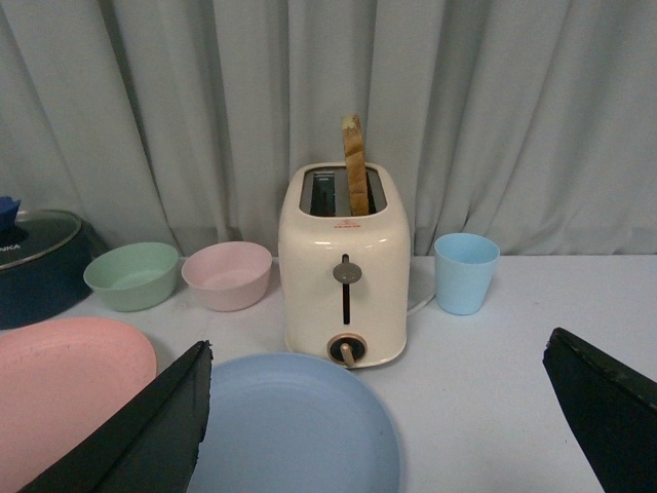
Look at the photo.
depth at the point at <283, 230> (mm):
384
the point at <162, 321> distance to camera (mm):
511
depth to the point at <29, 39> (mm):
451
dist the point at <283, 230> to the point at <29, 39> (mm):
369
